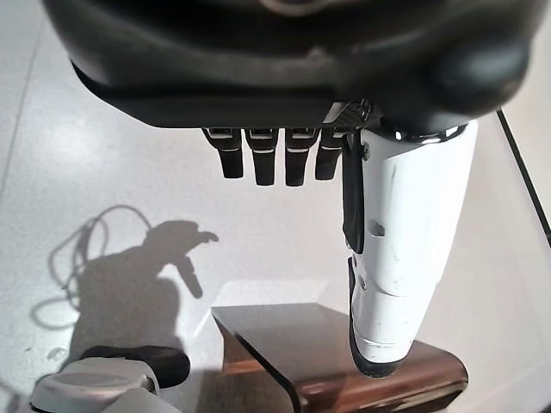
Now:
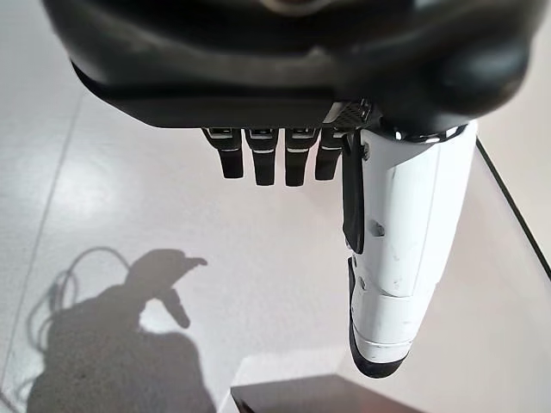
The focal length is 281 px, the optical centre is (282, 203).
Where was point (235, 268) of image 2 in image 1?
[219, 199]
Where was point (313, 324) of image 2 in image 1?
[297, 257]
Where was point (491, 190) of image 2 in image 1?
[498, 140]
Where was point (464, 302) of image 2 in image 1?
[454, 248]
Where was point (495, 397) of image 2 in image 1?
[474, 335]
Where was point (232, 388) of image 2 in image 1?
[212, 308]
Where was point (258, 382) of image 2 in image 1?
[239, 305]
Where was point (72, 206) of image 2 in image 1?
[47, 126]
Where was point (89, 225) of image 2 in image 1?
[66, 147]
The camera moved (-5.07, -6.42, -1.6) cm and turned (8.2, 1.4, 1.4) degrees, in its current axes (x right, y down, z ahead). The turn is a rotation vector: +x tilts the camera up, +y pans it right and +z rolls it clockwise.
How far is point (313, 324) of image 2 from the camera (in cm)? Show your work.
Same point in image 1: (297, 257)
Lens distortion: small
With the camera's turn undone = (297, 257) rotated by (-8.2, -1.4, -1.4) degrees = (292, 300)
Parallax in y = 300 - 324 = -24 px
Pixels from centre = 300 - 203 = 97 px
Depth = (focal length * move down - pixels from centre * move ahead) / parallax = (281 * (-6.42) - 97 * (-1.6)) / (-24) = (-1804.02 - (-155.2)) / (-24) = -1648.82 / (-24) = 68.7 cm
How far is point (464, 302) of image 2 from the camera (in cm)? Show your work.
Same point in image 1: (454, 248)
Lens distortion: small
With the camera's turn undone = (454, 248) rotated by (-8.2, -1.4, -1.4) degrees = (452, 285)
Parallax in y = 285 - 302 = -17 px
Pixels from centre = 285 - 203 = 82 px
Depth = (focal length * move down - pixels from centre * move ahead) / parallax = (281 * (-6.42) - 82 * (-1.6)) / (-17) = (-1804.02 - (-131.2)) / (-17) = -1672.82 / (-17) = 98.4 cm
